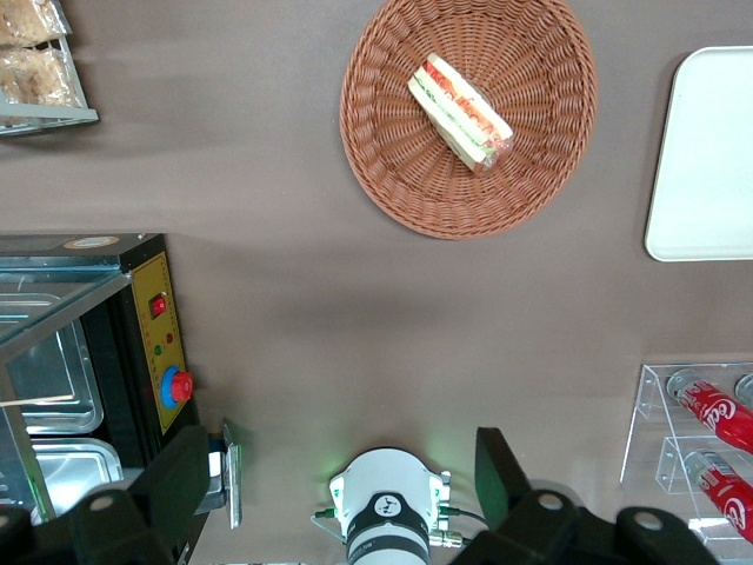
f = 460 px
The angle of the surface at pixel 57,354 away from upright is 84 deg.
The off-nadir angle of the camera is 19 deg.
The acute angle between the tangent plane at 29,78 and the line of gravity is 79 deg.
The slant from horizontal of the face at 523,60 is 8 deg.
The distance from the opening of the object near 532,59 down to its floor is 1.7 inches.
